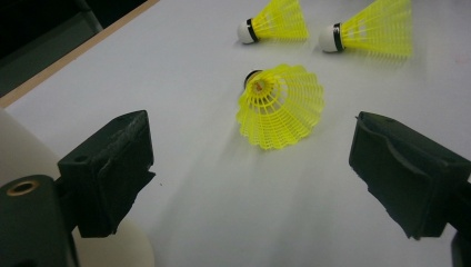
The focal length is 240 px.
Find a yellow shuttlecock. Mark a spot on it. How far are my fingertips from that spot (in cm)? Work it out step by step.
Where the fingertips would meet: pixel (257, 137), depth: about 11.2 cm
Yellow shuttlecock: pixel (279, 25), depth: about 27.8 cm
Ahead = object depth - fingertip depth = 27.8 - 11.2 = 16.6 cm
Right of the fingertips: about 4.1 cm
Down from the fingertips: about -12.7 cm
Distance = sqrt(ahead^2 + right^2 + down^2) = sqrt(16.6^2 + 4.1^2 + (-12.7)^2) = 21.3 cm
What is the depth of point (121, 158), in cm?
7.5
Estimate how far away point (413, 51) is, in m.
0.234
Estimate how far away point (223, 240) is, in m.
0.150
